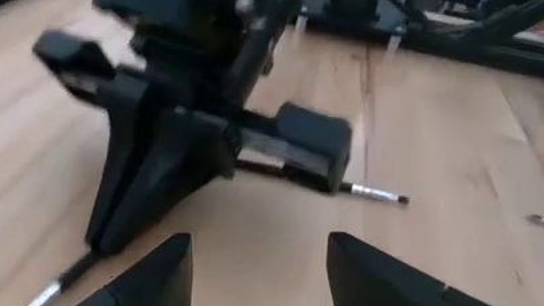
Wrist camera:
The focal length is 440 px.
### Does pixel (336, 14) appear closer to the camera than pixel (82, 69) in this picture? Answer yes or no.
No

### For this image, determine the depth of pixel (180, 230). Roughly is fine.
23 cm

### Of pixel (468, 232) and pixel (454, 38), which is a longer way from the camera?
Pixel (454, 38)

